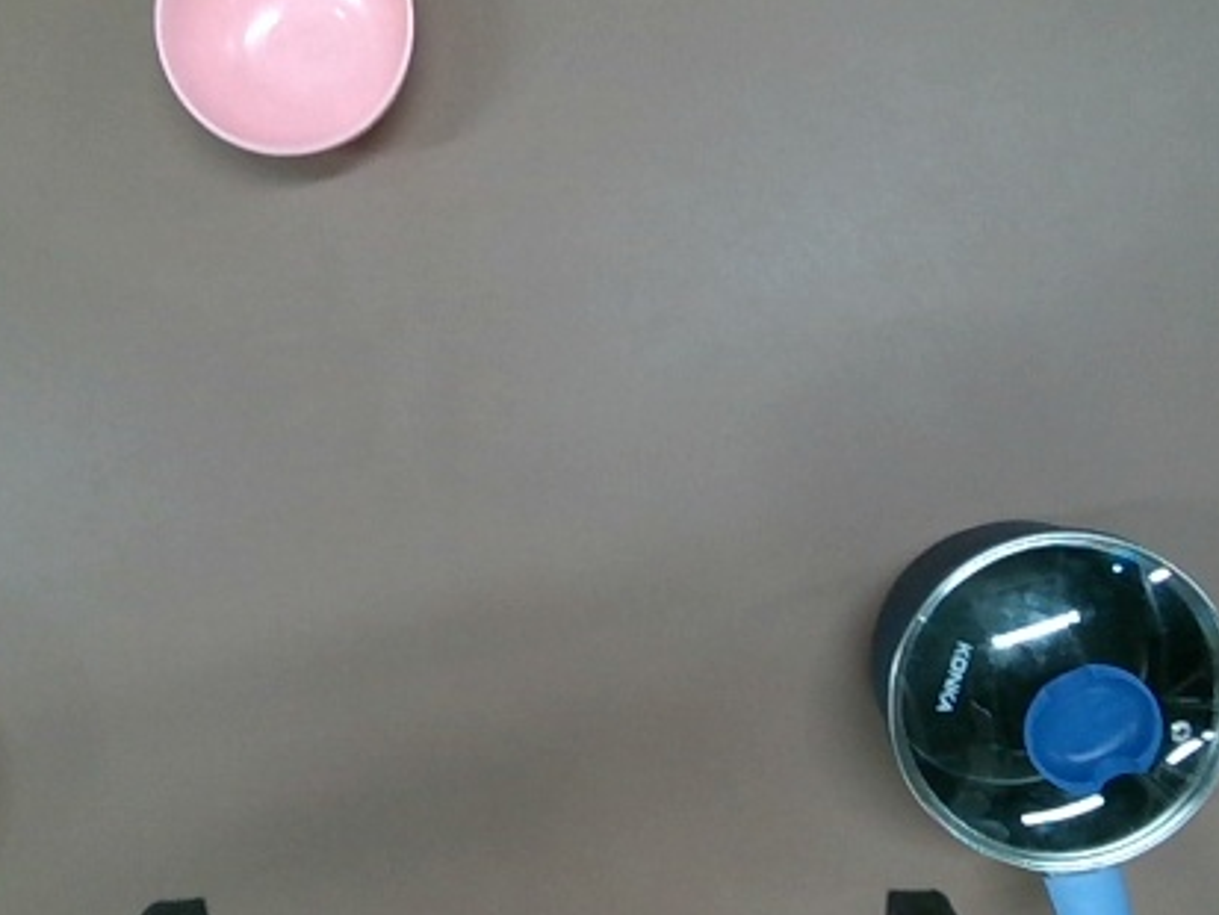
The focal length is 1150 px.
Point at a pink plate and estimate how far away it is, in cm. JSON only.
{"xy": [281, 7], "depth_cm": 63.2}
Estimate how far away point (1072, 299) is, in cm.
62.4
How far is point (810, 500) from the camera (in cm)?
64.3
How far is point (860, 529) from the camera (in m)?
0.643
